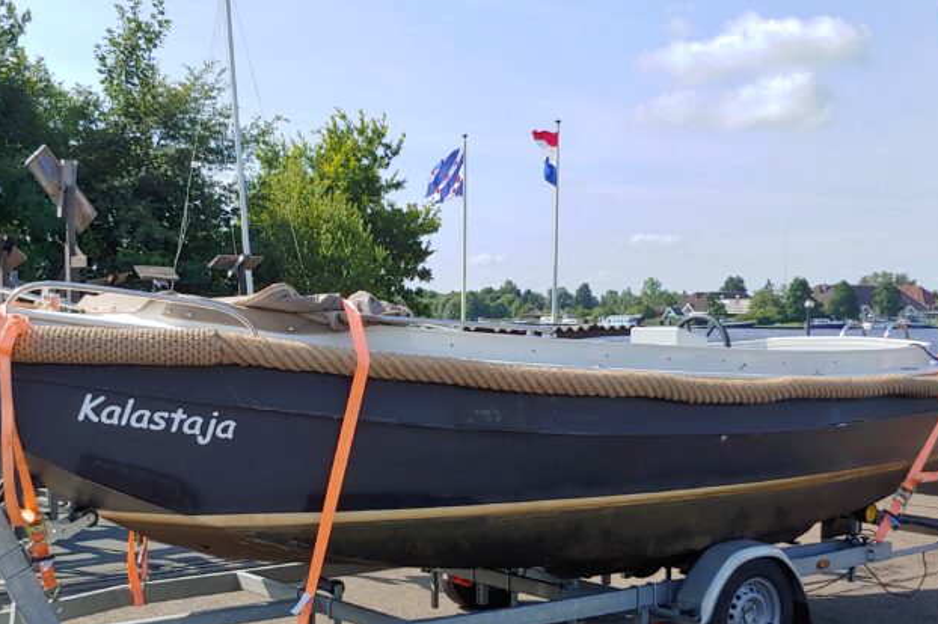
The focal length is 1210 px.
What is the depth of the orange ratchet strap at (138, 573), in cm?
530.1
